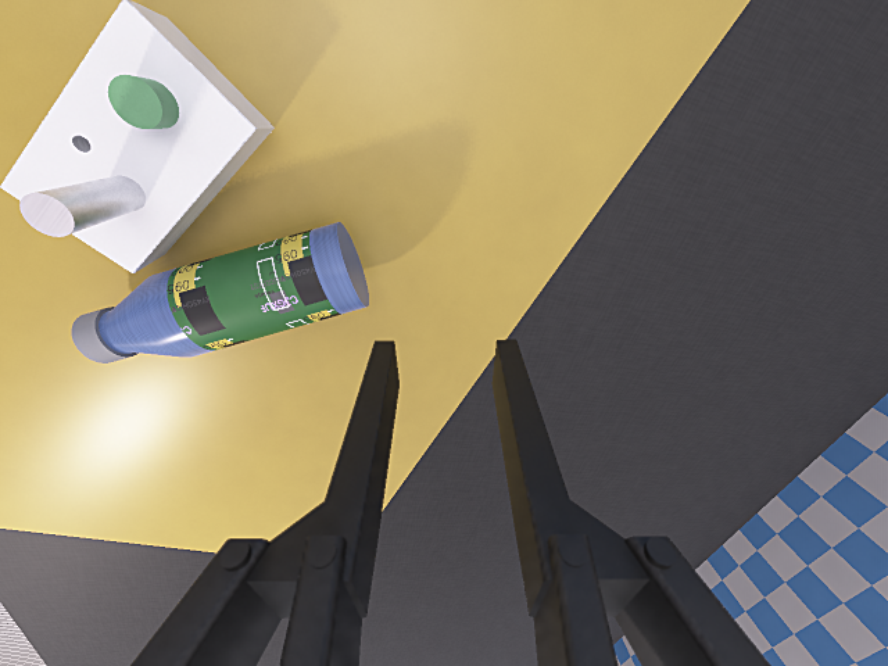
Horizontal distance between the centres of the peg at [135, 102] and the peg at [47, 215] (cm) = 4.3
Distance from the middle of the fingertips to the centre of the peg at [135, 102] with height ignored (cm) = 13.3
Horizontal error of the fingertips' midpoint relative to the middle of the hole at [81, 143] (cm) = 15.6
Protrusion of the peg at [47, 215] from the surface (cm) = 4.5
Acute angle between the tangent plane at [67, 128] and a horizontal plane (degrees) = 1
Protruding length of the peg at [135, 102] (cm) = 1.4
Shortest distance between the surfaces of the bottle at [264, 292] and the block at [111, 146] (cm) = 0.5
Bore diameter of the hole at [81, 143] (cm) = 0.7
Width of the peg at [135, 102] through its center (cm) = 1.8
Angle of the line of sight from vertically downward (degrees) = 32
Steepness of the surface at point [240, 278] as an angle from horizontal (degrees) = 40
